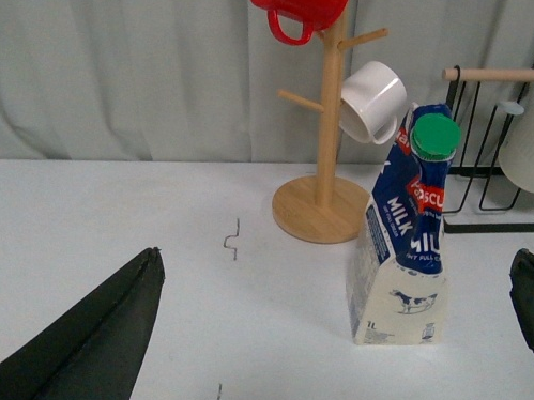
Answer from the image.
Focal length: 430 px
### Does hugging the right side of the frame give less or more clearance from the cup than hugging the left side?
Less.

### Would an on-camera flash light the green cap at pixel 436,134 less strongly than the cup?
No.

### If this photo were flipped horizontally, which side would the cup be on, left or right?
Left.

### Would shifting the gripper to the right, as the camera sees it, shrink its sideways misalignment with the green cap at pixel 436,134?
Yes.

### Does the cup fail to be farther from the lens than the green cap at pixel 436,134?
No.

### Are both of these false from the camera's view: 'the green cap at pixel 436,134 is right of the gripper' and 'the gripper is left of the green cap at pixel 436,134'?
No.

